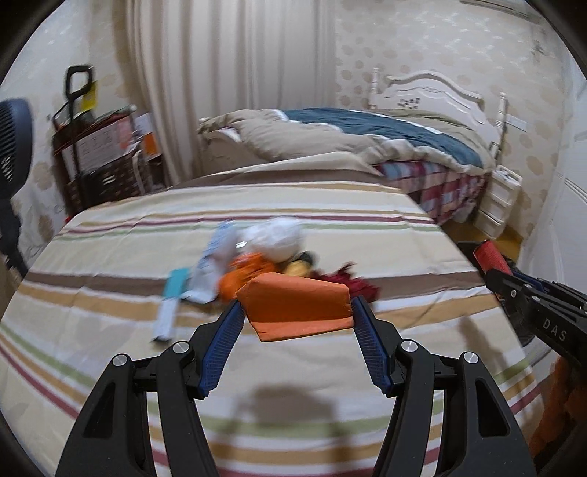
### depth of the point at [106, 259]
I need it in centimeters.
24.6 cm

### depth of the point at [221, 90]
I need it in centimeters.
153.4 cm

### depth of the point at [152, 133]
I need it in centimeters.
129.7 cm

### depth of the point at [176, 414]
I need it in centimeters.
4.2 cm

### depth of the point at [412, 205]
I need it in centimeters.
36.3 cm

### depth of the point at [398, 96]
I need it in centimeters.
190.0 cm

